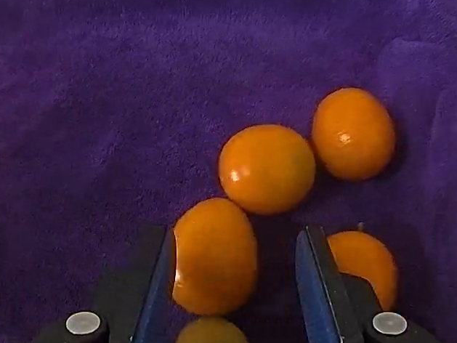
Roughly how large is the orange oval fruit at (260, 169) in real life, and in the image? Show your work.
True span: about 3.3 cm
Opposite edges: (218, 169), (314, 169)
Apparent span = 314 - 218 = 96 px
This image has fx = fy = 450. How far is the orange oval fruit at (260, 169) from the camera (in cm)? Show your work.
Distance = focal length * true span / apparent span = 450 * 3.3 / 96 = 15.5 cm
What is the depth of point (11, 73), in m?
0.241
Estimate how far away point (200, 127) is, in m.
0.196
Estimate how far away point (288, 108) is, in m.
0.196
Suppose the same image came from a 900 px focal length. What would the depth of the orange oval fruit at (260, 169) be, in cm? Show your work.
Distance = focal length * true span / apparent span = 900 * 3.3 / 96 = 30.9 cm
